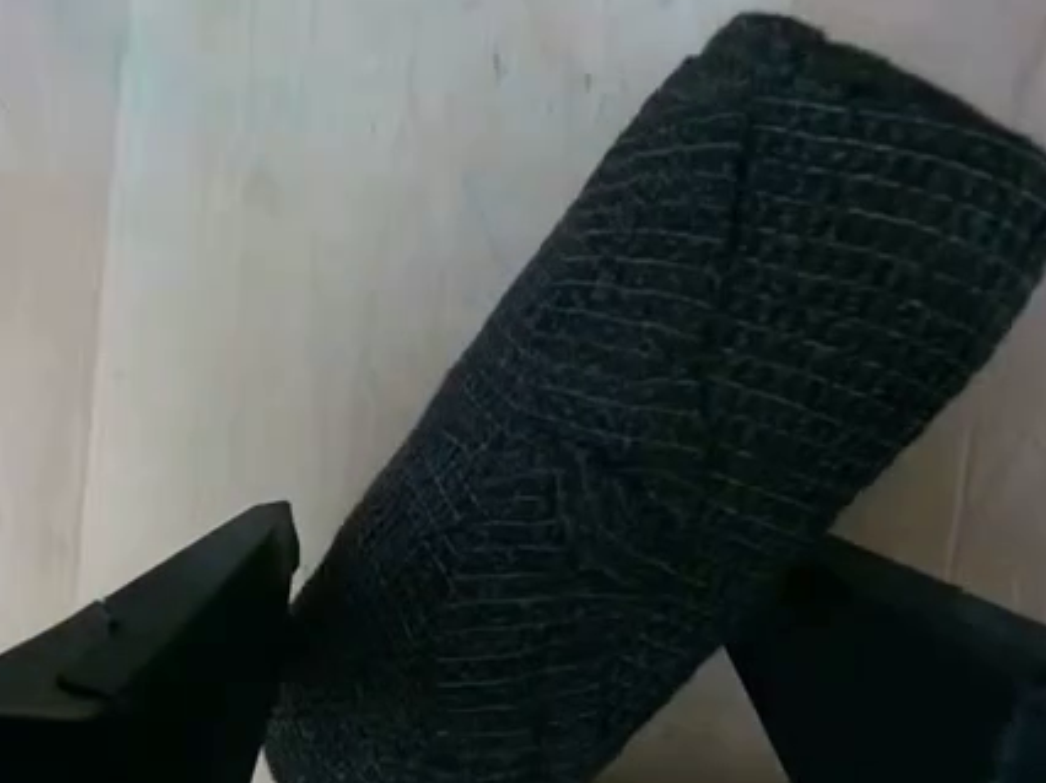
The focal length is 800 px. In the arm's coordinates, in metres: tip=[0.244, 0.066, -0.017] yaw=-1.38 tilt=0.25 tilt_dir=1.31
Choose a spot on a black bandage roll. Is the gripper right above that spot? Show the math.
Black bandage roll: pixel (681, 403)
Going straight down, the gripper lands at: (502, 525)
Gap right in the image: about 0.020 m
Gap up in the image: about 0.027 m
Image right, in the arm's axes = (cos(yaw), sin(yaw)) = (cos(-1.38), sin(-1.38)) = (0.190, -0.982)
Image up, in the arm's axes = (-sin(yaw), cos(yaw)) = (0.982, 0.190)
Move = gap right * image right + gap up * image up = 0.020 * (0.190, -0.982) + 0.027 * (0.982, 0.190) = (0.030, -0.015) m
New position = tip + move = (0.244, 0.066) + (0.030, -0.015) = (0.274, 0.051) m
Distance to move = sqrt(0.030^2 + (-0.015)^2) = 0.034 m
Lined up (within 0.02 m)? 0.034 >= 0.02, so no
